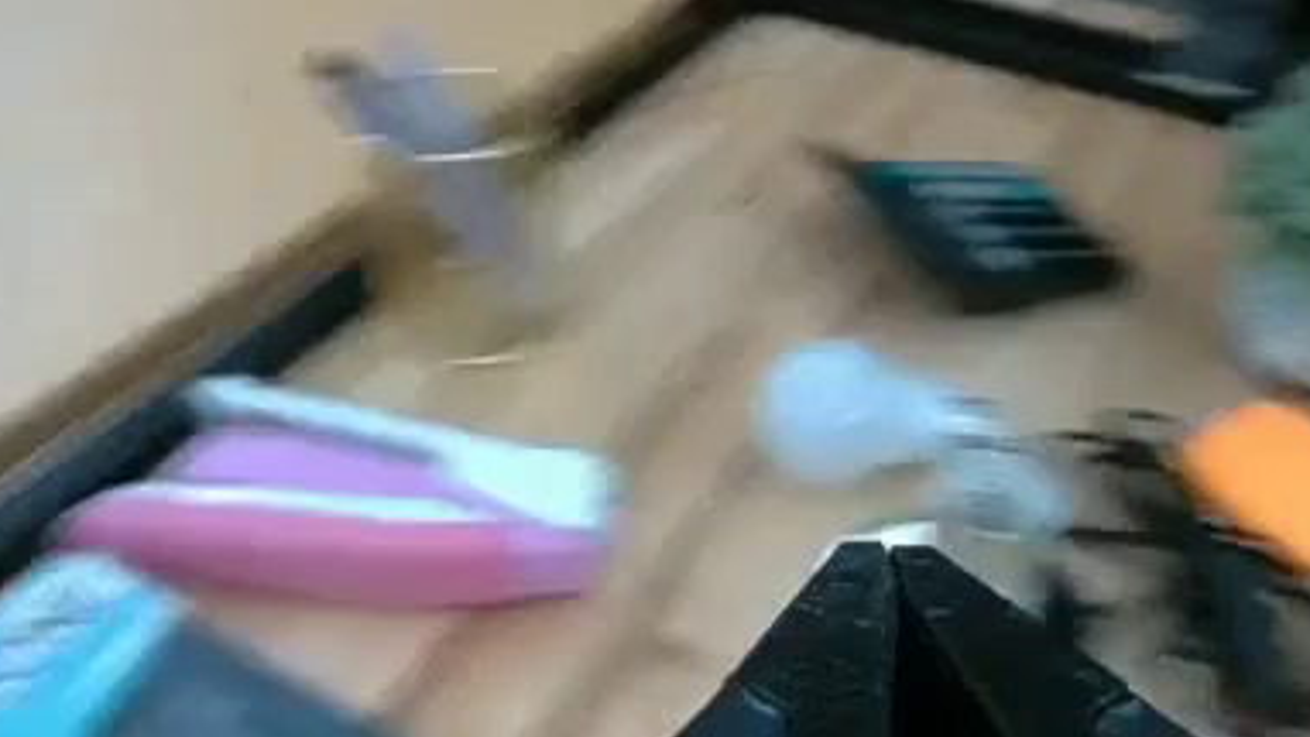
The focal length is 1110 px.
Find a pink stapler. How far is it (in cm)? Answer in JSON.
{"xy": [344, 502], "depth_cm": 36.9}
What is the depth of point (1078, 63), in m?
0.714
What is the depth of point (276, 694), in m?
0.333
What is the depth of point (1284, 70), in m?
0.665
